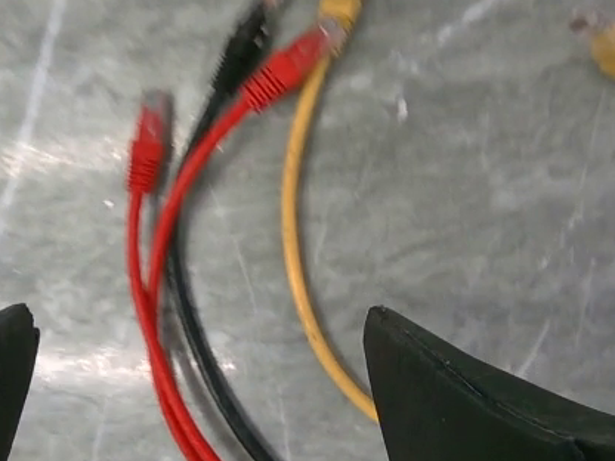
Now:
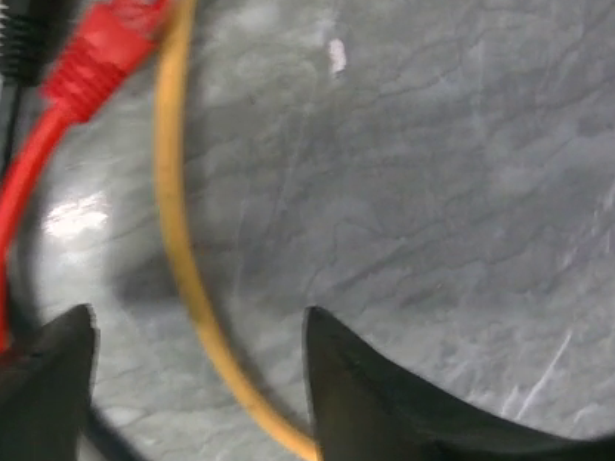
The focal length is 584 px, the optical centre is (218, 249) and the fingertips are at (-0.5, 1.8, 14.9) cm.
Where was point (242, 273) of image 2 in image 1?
[324, 240]
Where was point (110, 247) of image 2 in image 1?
[243, 208]
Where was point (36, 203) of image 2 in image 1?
[206, 171]
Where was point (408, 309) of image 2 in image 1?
[432, 283]
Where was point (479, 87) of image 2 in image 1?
[486, 138]
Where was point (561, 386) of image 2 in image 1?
[542, 369]
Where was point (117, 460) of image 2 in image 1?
[207, 377]
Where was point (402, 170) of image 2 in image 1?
[435, 183]
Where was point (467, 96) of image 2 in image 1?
[478, 143]
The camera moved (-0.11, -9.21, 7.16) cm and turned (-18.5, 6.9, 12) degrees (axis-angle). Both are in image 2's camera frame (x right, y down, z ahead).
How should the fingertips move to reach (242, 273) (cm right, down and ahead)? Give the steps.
Same point in image 1: (324, 240)
Lens distortion: small
Without the rotation = (324, 240) rotated by (18.5, -6.9, -12) degrees = (232, 30)
Shift in y = 30 - 273 = -243 px
Pixels from centre = 30 - 249 = -219 px
Depth = (focal length · move down - pixels from centre · move ahead) / shift = (584 · (-9.21) - (-219) · 7.16) / (-243) = (-5378.64 - (-1568.04)) / (-243) = -3810.6 / (-243) = 15.7 cm
Right of the camera = (x - centre x) · depth / focal length = (242 - 218) · 15.7 / 584 = 0.6 cm
Down from the camera = (y - centre y) · depth / focal length = (273 - 249) · 15.7 / 584 = 0.6 cm
From the fingertips = (right, down, depth) - fingertips = (0.6, 0.6, 15.7) - (-0.5, 1.8, 14.9) = (1.1, -1.2, 0.8) cm
Would the fingertips close on that exact spot? maybe
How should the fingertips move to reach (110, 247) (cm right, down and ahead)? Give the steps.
Same point in image 1: (243, 208)
Lens distortion: small
Without the rotation = (243, 208) rotated by (18.5, -6.9, -12) degrees = (141, 11)
Shift in y = 11 - 247 = -236 px
Pixels from centre = 11 - 249 = -238 px
Depth = (focal length · move down - pixels from centre · move ahead) / shift = (584 · (-9.21) - (-238) · 7.16) / (-236) = (-5378.64 - (-1704.08)) / (-236) = -3674.56 / (-236) = 15.6 cm
Right of the camera = (x - centre x) · depth / focal length = (110 - 218) · 15.6 / 584 = -2.9 cm
Down from the camera = (y - centre y) · depth / focal length = (247 - 249) · 15.6 / 584 = -0.1 cm
From the fingertips = (right, down, depth) - fingertips = (-2.9, -0.1, 15.6) - (-0.5, 1.8, 14.9) = (-2.4, -1.9, 0.7) cm
Would the fingertips close on that exact spot? no
